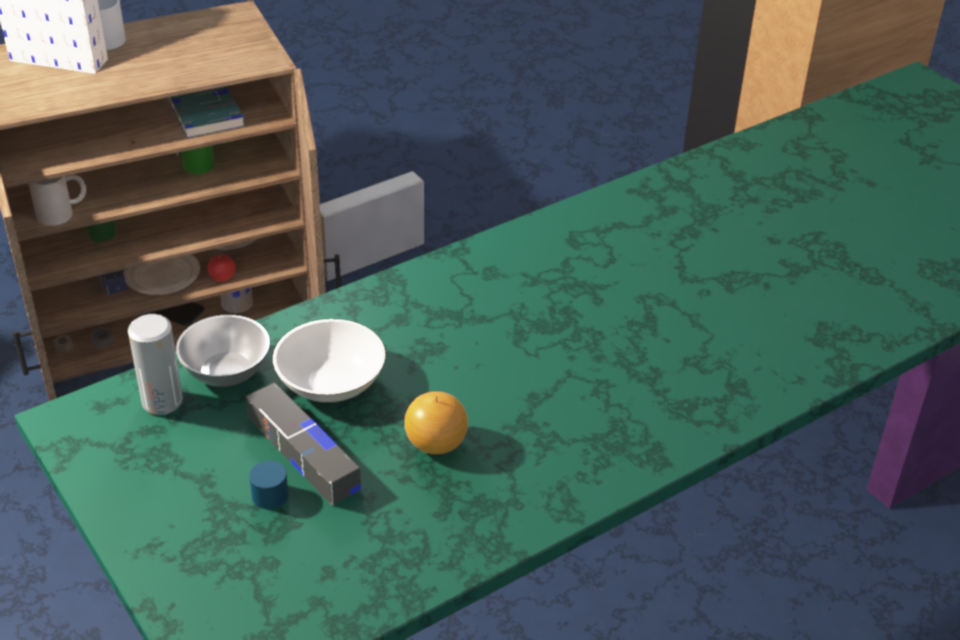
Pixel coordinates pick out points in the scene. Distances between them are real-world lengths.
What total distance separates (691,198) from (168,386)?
2.948 feet

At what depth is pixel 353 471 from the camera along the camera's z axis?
5.514 ft

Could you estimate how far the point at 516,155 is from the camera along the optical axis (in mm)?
3840

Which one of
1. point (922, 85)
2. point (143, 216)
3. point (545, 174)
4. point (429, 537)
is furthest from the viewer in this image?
point (545, 174)

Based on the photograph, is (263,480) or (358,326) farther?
(358,326)

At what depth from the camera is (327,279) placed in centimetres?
339.2

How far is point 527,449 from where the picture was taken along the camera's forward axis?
1.77 meters

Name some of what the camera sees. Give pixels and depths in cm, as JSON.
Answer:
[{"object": "cylinder", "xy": [269, 484], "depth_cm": 166.2}]

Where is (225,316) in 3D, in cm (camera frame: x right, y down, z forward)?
(-34.8, -0.5, 188.4)

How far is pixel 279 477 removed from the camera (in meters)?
1.67

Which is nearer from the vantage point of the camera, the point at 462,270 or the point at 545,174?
the point at 462,270

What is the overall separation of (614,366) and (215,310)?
1.62m

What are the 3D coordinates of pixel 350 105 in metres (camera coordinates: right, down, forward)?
(-0.378, -0.626, 4.021)

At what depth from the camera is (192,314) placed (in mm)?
3264

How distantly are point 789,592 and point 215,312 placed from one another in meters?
1.48

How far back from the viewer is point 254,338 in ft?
6.17

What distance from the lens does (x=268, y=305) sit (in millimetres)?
3308

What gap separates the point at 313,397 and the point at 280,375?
0.05 metres
